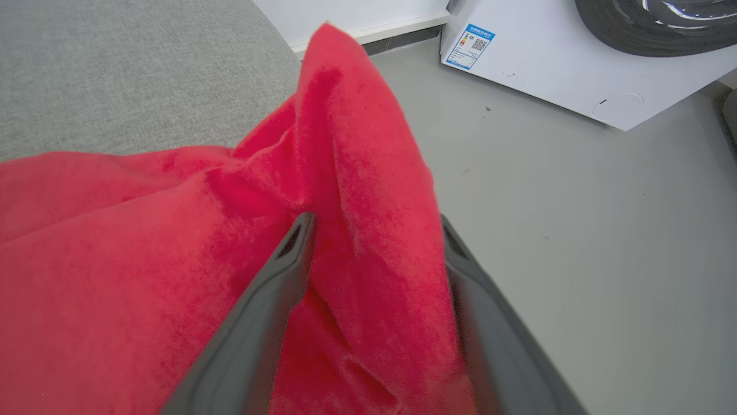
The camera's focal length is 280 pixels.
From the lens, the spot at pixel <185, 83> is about 17.2 cm away.
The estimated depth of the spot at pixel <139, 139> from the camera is 14.7 cm.
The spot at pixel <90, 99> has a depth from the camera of 14.7 cm.
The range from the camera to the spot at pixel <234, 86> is 18.5 cm.
